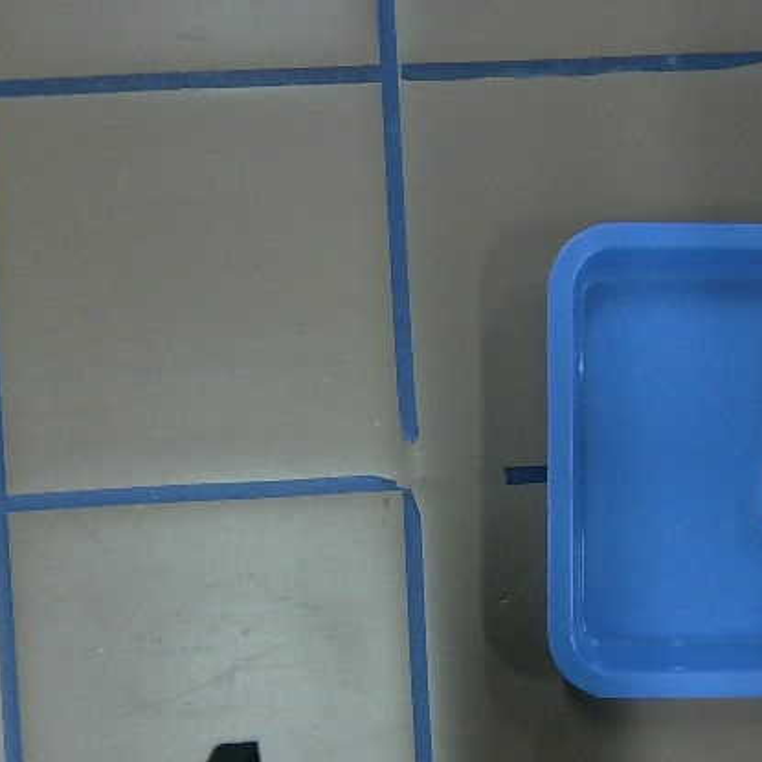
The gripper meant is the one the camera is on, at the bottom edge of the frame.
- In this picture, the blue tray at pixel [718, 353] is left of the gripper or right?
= right
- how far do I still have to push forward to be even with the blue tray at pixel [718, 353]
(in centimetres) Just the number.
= 35.8
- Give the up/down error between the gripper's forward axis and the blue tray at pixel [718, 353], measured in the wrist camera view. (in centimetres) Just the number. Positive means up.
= 7.2
